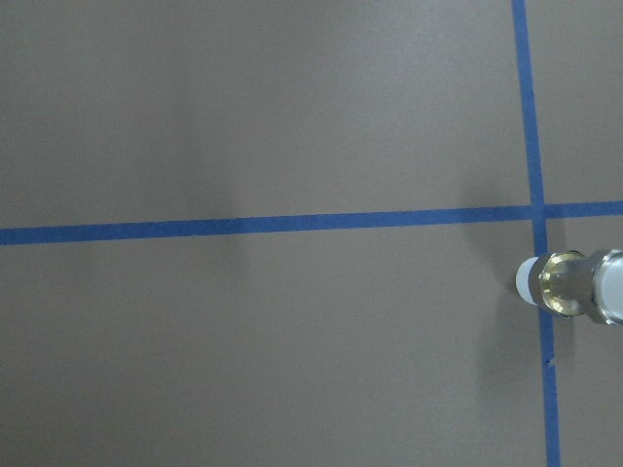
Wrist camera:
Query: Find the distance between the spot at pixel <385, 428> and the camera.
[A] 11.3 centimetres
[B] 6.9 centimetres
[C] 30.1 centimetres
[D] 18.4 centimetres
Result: [C]
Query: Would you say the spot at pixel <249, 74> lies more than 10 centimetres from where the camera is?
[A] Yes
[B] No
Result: [A]
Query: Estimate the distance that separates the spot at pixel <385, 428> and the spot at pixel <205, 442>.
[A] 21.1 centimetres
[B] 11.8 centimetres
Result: [B]
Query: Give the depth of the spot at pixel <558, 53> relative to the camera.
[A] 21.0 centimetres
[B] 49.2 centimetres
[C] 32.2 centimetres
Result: [C]
